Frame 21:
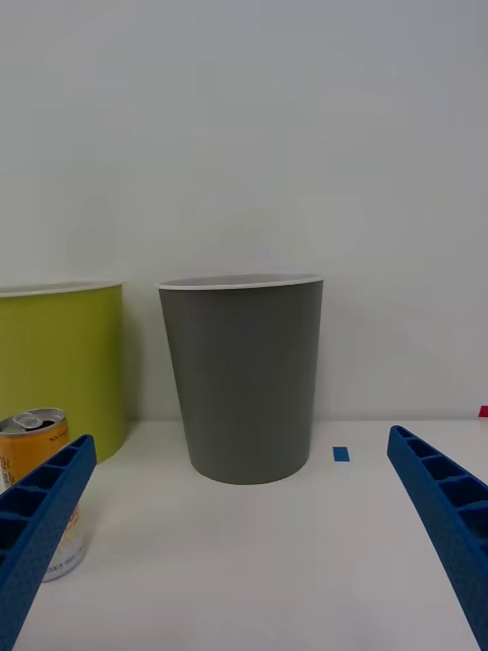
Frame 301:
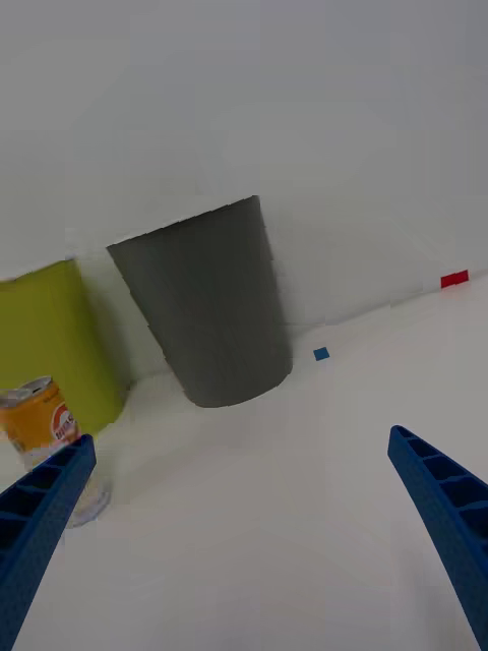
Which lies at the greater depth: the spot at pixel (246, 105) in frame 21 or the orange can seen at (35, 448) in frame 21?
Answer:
the spot at pixel (246, 105) in frame 21
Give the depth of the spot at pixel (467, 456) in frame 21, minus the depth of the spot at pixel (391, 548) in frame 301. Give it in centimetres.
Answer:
24.2 centimeters
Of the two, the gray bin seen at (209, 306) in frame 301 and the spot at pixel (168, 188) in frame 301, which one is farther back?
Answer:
the spot at pixel (168, 188) in frame 301
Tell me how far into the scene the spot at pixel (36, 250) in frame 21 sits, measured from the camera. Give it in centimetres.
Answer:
approx. 60.2 centimeters
